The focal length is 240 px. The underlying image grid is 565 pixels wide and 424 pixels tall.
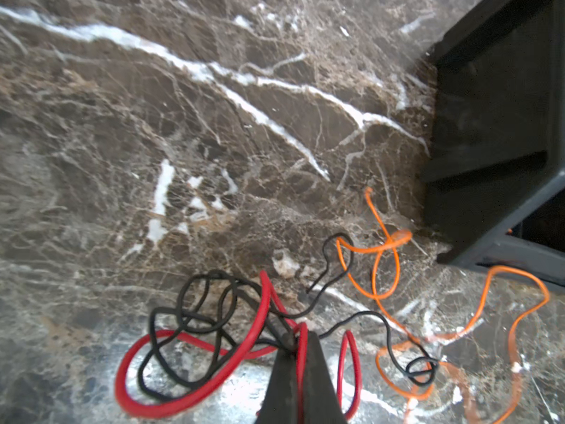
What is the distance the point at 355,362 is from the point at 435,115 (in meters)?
0.17

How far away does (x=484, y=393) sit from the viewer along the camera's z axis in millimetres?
162

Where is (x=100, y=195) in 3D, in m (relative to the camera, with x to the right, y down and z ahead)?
(-0.085, -0.007, 0.117)

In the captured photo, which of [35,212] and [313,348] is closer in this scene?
[313,348]

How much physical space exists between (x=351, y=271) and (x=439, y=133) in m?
0.11

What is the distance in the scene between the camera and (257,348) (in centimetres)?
12.7

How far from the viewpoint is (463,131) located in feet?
0.47

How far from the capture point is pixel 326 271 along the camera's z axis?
14.1 cm

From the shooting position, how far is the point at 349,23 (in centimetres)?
16.2

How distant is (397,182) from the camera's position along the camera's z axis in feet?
0.52

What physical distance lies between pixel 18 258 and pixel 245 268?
9.5cm

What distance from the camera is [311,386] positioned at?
0.07 m

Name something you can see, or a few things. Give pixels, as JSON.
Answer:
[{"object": "red cable", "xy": [268, 293]}]

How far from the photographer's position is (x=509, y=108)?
0.11m

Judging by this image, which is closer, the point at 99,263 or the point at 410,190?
the point at 99,263

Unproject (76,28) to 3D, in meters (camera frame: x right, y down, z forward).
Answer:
(-0.099, -0.083, 0.121)

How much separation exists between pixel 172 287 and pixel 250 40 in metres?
0.14
